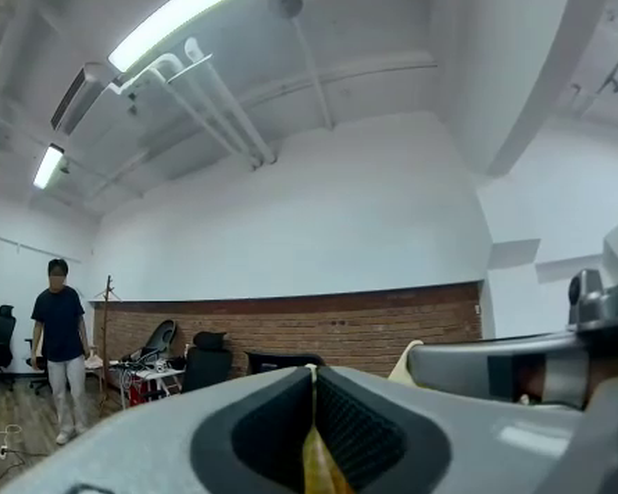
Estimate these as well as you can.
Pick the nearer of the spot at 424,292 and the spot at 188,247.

The spot at 424,292 is closer.

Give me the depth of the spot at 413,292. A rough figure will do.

Around 1.5 m.

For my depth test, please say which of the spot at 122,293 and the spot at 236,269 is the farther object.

It's the spot at 122,293.

